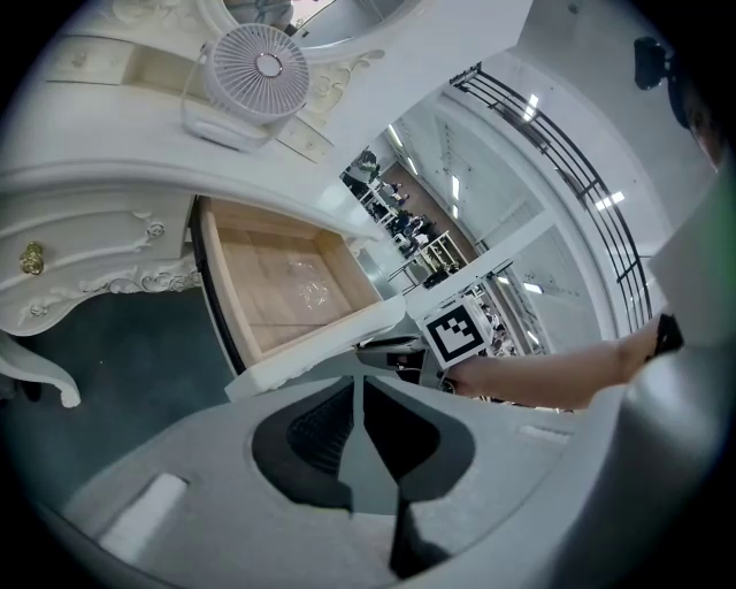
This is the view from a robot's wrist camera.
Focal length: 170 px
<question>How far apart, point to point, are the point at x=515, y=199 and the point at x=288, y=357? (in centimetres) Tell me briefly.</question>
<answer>The distance of the point at x=515, y=199 from the point at x=288, y=357 is about 368.6 centimetres.</answer>
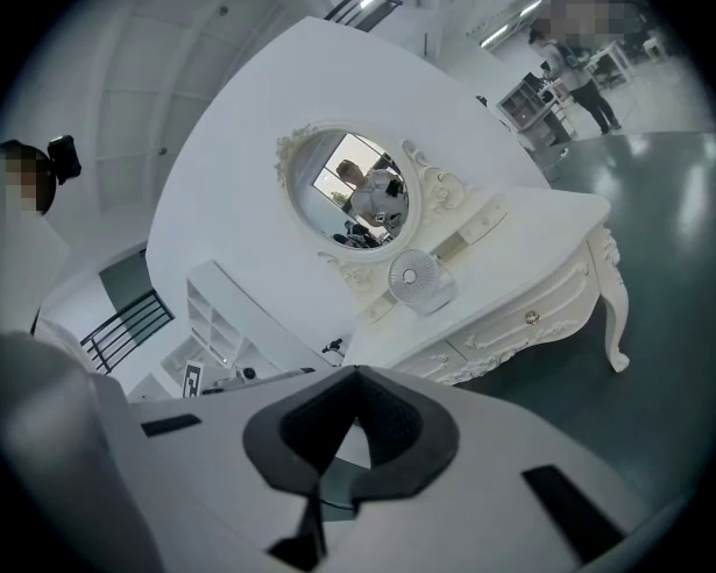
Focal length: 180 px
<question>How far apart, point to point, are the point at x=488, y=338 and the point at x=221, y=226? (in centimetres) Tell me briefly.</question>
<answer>The distance of the point at x=488, y=338 from the point at x=221, y=226 is about 147.6 centimetres.</answer>
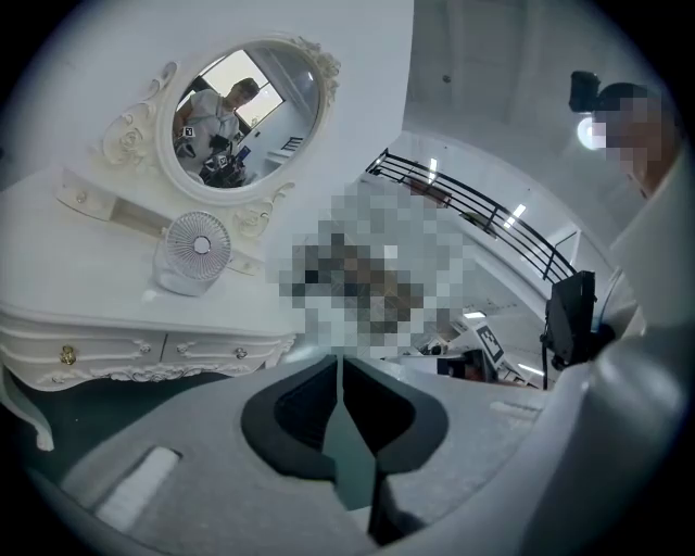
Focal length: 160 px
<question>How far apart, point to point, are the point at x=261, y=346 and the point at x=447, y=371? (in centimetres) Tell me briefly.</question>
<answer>The distance of the point at x=261, y=346 from the point at x=447, y=371 is about 50.3 centimetres.</answer>
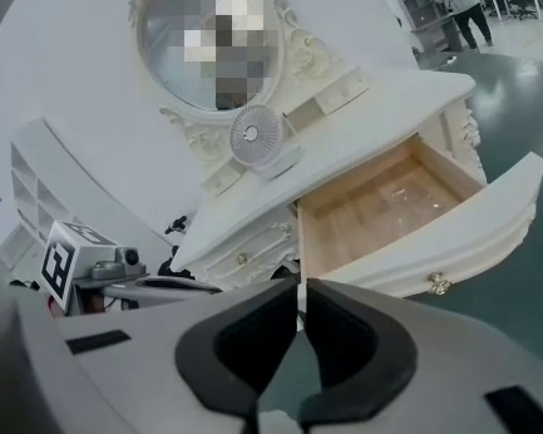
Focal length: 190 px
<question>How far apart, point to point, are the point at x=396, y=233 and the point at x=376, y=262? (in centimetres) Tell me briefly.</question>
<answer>The distance of the point at x=396, y=233 from the point at x=376, y=262 is about 15.0 centimetres.</answer>
